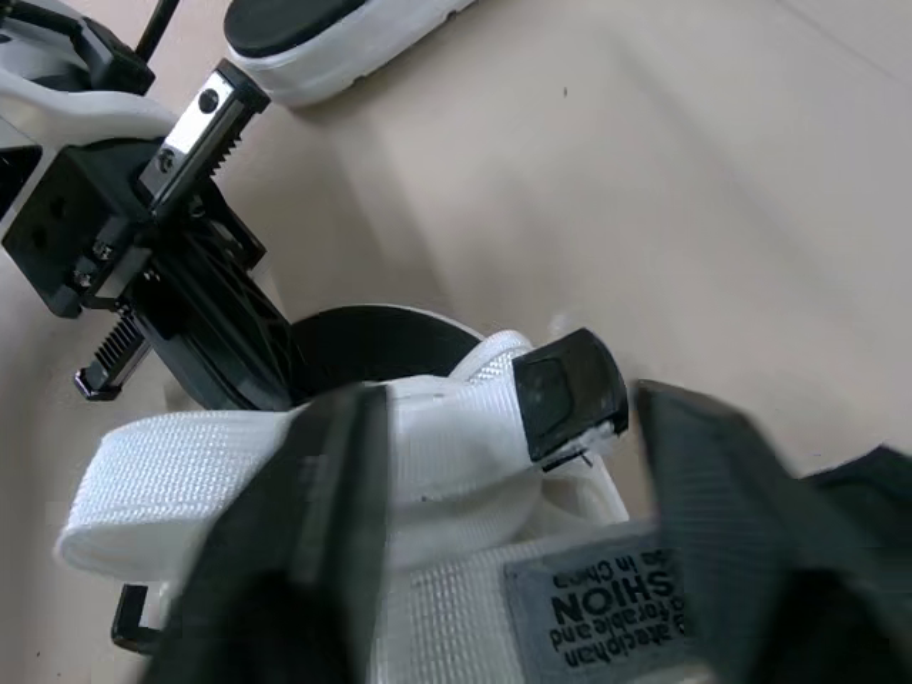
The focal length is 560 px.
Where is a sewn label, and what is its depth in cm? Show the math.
Location: (596, 609)
Opposite edges: (515, 634), (680, 595)
Size in the image = √((680 − 515)² + (634 − 595)²) = 170 px
Physical size ≈ 2.6 cm
Depth = focal length × physical size ÷ size in the image = 560 × 2.6 ÷ 170 = 8.6 cm
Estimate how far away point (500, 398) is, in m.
0.11
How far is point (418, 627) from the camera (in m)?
0.09
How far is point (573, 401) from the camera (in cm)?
10.4
